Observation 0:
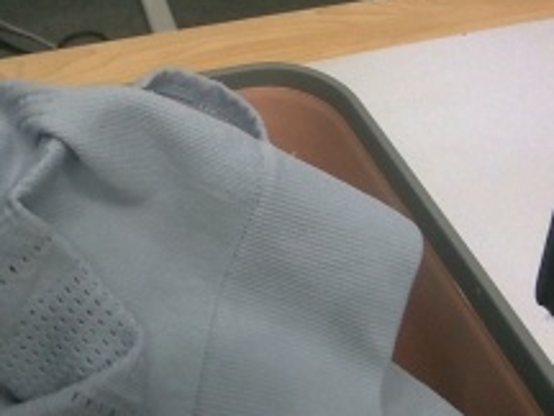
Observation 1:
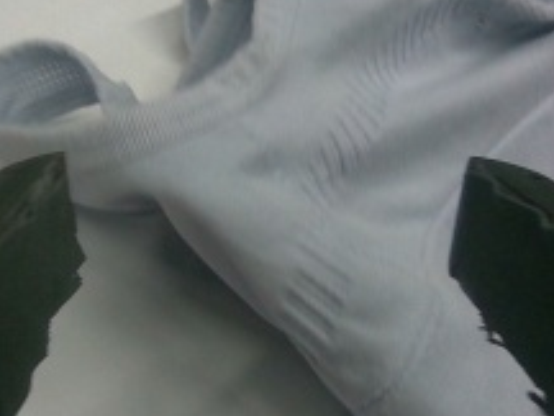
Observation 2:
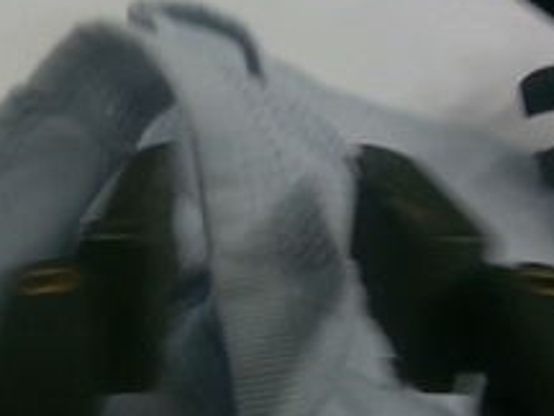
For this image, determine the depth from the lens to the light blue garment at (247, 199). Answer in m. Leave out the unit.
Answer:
0.122
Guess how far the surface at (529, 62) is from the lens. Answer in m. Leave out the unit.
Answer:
0.385
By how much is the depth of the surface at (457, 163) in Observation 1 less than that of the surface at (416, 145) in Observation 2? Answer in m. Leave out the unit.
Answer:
0.068
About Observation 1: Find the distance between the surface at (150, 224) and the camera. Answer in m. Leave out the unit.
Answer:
0.246
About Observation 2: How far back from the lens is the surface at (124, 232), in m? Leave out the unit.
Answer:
0.076
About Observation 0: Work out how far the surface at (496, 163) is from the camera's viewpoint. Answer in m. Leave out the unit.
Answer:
0.360
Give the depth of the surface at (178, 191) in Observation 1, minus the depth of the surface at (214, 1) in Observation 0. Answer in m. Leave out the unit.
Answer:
-1.408
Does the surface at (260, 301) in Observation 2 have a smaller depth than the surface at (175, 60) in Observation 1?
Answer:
yes
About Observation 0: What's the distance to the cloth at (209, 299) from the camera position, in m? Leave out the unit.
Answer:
0.164
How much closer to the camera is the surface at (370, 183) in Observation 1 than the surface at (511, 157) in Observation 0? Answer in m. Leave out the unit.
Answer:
0.165
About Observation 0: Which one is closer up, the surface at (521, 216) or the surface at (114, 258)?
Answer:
surface at (114, 258)
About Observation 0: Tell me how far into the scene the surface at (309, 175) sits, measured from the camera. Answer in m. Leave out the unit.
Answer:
0.164
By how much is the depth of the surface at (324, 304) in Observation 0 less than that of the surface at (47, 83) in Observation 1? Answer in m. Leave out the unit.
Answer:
0.065
